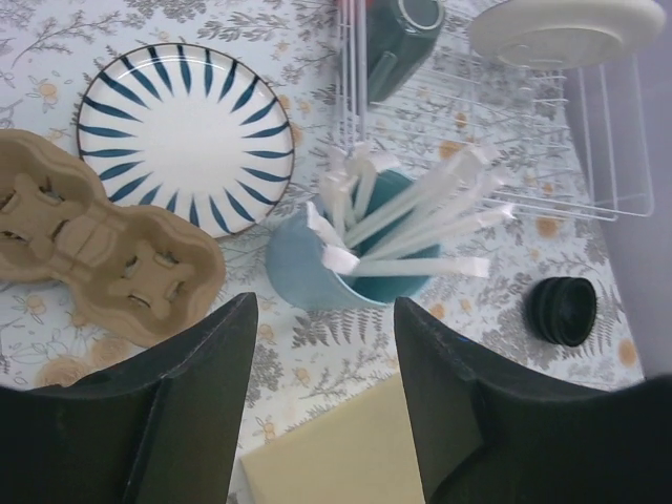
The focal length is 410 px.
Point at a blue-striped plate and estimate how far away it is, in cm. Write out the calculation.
Pixel: (183, 131)
Edge pixels: (83, 98), (292, 169)
Span in the image = sqrt((292 - 83)**2 + (169 - 98)**2) = 221 px
True span ~ 20.4 cm
Distance = focal length * true span / span in the image = 410 * 20.4 / 221 = 37.8 cm
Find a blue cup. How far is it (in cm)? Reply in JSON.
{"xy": [309, 286], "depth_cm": 34.4}
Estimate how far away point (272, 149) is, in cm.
43.7
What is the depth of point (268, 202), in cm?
42.5
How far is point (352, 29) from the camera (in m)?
0.421
